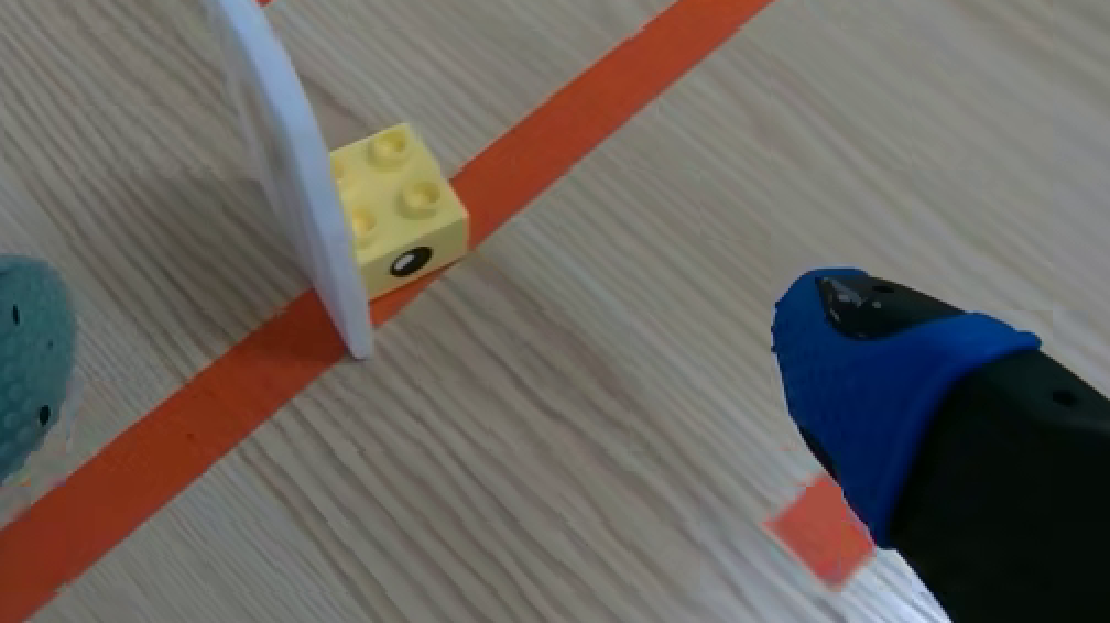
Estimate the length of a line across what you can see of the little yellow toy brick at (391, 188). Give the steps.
Actual size ≈ 3.5 cm
Opposite edges: (371, 137), (425, 274)
Size in pixels = √((425 − 371)² + (274 − 137)²) = 147 px
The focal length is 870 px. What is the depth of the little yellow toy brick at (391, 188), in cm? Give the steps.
Depth = focal length × actual size ÷ size in pixels = 870 × 3.5 ÷ 147 = 20.7 cm
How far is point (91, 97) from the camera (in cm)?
23.6
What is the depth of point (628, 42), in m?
0.25
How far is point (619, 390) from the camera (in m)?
0.20
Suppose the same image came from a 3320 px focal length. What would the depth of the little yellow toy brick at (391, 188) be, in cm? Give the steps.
Depth = focal length × actual size ÷ size in pixels = 3320 × 3.5 ÷ 147 = 79.0 cm
